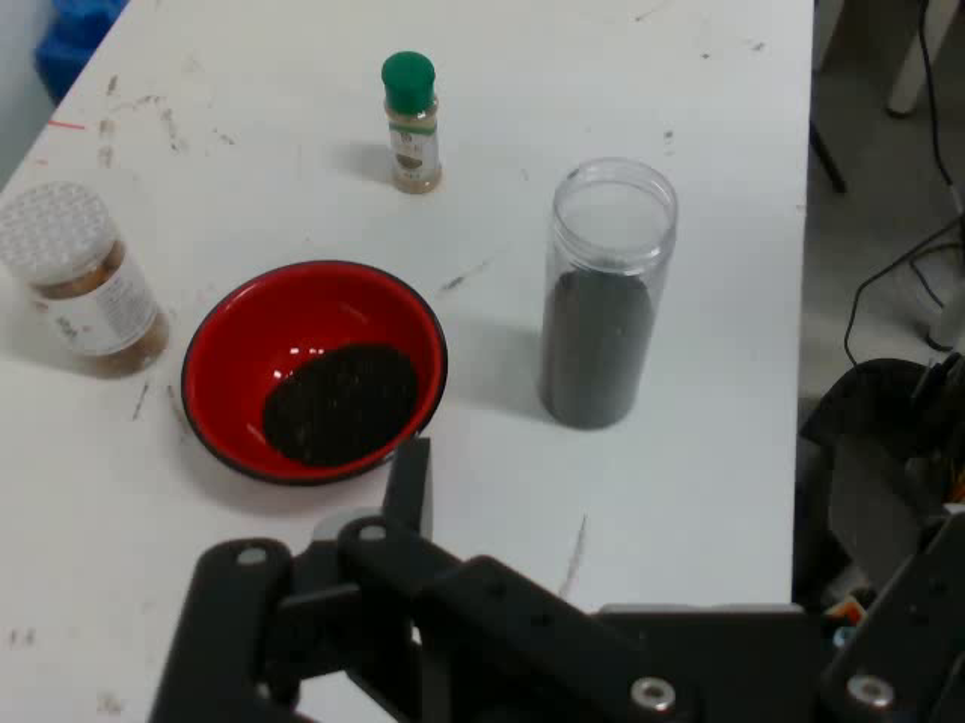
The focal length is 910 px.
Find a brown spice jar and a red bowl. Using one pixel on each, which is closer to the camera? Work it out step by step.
Brown spice jar: at (85, 288), depth ~ 53.0 cm
Red bowl: at (314, 368), depth ~ 59.4 cm
Depths: 53.0 < 59.4
Answer: brown spice jar
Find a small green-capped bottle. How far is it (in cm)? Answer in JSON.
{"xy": [412, 124], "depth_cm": 63.3}
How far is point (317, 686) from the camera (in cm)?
49.2
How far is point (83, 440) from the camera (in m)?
0.58
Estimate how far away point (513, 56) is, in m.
0.77
